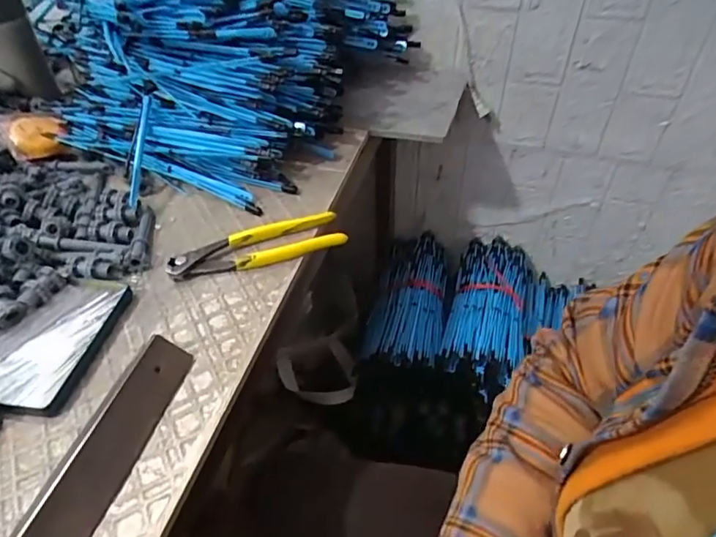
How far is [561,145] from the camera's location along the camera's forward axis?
75.2cm

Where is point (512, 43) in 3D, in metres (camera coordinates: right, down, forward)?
(0.209, -0.306, 0.682)

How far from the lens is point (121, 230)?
0.49m

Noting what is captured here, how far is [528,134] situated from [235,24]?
0.46m

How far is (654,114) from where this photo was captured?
2.255 ft

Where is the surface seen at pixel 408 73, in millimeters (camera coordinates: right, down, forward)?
(71, -273, 702)

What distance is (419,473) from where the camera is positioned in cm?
50.0

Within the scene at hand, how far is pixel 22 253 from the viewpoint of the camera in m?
0.45

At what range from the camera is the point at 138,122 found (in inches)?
22.38

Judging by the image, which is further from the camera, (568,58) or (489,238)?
(489,238)

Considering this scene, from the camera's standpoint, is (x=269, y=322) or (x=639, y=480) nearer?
(x=639, y=480)

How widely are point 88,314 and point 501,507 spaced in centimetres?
36.2

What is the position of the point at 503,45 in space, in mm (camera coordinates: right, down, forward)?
(199, -306, 687)

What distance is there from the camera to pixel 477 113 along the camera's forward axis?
2.460ft

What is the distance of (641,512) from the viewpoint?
0.22 meters

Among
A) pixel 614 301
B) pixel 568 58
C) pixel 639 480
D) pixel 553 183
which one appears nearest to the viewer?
pixel 639 480

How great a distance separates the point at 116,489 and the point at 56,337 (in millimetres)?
161

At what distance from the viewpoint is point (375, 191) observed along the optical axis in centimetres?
85.1

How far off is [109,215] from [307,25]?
0.989 ft

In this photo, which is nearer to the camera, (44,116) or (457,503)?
(457,503)

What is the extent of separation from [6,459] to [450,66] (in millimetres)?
663

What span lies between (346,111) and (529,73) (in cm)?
27.0

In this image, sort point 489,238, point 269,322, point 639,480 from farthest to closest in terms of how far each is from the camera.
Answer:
point 489,238 > point 269,322 > point 639,480
